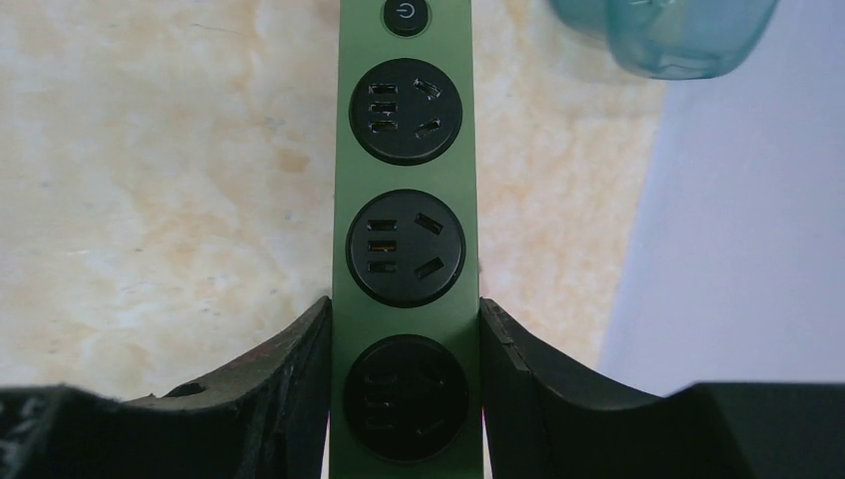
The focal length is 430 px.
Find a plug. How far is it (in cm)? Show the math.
Pixel: (406, 110)
Endpoints: (350, 111), (461, 111)
Span in pixels = 461 - 350 = 111 px
Actual span: about 3.4 cm
Distance from the camera = focal length * actual span / span in pixels = 430 * 3.4 / 111 = 13.2 cm
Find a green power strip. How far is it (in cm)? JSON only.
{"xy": [406, 388], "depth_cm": 11.7}
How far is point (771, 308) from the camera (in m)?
0.446
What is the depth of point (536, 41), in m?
0.346
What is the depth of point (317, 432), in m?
0.101
